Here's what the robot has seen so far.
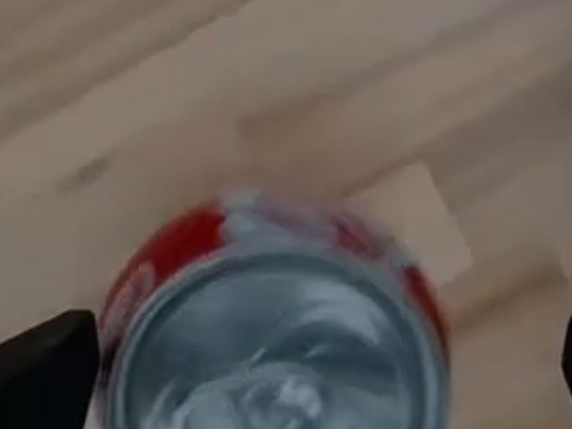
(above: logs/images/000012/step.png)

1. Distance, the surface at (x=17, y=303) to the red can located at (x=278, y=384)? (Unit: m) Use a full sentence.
In the real scene, the surface at (x=17, y=303) and the red can located at (x=278, y=384) are separated by 0.14 meters, point to point.
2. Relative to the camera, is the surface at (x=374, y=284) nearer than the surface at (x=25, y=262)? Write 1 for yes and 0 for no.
1
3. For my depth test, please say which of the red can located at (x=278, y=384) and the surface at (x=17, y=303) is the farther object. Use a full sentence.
Between the surface at (x=17, y=303) and the red can located at (x=278, y=384), the one that lies farther from the camera is the surface at (x=17, y=303).
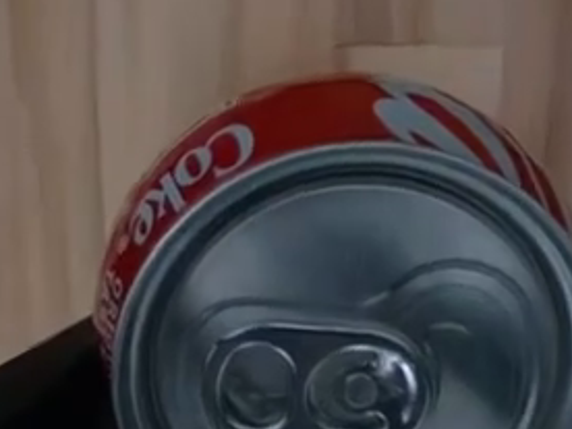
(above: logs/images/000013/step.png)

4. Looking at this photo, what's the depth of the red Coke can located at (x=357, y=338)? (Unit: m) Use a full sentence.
In camera coordinates, the red Coke can located at (x=357, y=338) has a depth of 0.08 meters.
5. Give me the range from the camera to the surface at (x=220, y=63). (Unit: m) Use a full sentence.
Along the camera's viewing axis, the surface at (x=220, y=63) is 0.19 meters out.
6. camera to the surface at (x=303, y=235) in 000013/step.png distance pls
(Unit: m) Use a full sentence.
The surface at (x=303, y=235) in 000013/step.png lies at roughly 0.08 meters from the camera.
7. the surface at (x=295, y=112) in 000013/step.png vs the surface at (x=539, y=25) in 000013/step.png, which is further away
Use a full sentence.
Of the surface at (x=295, y=112) in 000013/step.png and the surface at (x=539, y=25) in 000013/step.png, the one farther from the camera is the surface at (x=539, y=25) in 000013/step.png.
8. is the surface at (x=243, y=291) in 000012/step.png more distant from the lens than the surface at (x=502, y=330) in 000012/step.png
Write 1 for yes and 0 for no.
0
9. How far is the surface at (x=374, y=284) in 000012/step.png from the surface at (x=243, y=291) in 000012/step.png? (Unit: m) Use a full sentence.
Measured in 3D, the distance from the surface at (x=374, y=284) in 000012/step.png to the surface at (x=243, y=291) in 000012/step.png is 0.02 meters.
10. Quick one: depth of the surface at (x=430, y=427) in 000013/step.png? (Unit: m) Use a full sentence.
The depth of the surface at (x=430, y=427) in 000013/step.png is 0.08 meters.
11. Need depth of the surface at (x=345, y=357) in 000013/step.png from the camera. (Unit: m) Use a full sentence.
Relative to the camera, the surface at (x=345, y=357) in 000013/step.png sits at a depth of 0.08 meters.
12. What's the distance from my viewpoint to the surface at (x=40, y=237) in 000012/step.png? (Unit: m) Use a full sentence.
The camera depth at the surface at (x=40, y=237) in 000012/step.png is 0.21 meters.
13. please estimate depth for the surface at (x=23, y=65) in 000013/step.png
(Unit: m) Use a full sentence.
The surface at (x=23, y=65) in 000013/step.png sits 0.19 meters from the camera.
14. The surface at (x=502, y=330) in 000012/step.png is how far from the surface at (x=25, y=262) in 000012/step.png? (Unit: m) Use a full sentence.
Taking depth into account, the surface at (x=25, y=262) in 000012/step.png and the surface at (x=502, y=330) in 000012/step.png are 0.16 meters apart.
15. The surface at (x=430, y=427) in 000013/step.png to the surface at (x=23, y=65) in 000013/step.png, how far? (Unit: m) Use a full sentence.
The distance from the surface at (x=430, y=427) in 000013/step.png to the surface at (x=23, y=65) in 000013/step.png is 0.16 meters.
